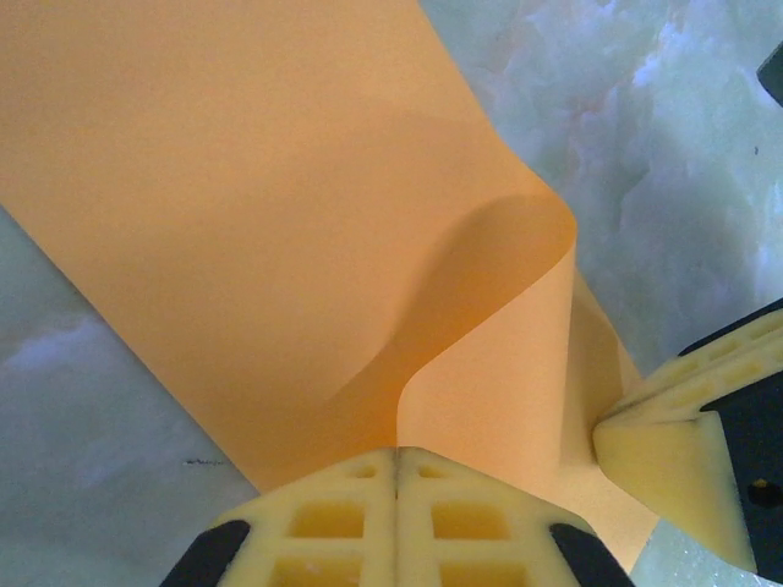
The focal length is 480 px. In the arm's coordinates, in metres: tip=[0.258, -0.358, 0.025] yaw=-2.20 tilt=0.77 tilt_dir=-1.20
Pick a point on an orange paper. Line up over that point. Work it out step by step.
Orange paper: pixel (245, 220)
Going straight down, the gripper lands at: (375, 435)
Gap right in the picture ≈ -0.030 m
Gap up in the picture ≈ 0.044 m
Picture right, in the arm's axes = (cos(yaw), sin(yaw)) = (cos(-2.20), sin(-2.20)) = (-0.589, -0.808)
Picture up, in the arm's axes = (-sin(yaw), cos(yaw)) = (0.808, -0.589)
Move = gap right × picture right + gap up × picture up = -0.030 × (-0.589, -0.808) + 0.044 × (0.808, -0.589) = (0.053, -0.002) m
Goal = tip + move = (0.258, -0.358) + (0.053, -0.002) = (0.311, -0.360) m
Distance to move = √(0.053² + (-0.002)²) = 0.053 m
Lined up before the move (within 0.02 m)? 0.053 ≥ 0.02, so no
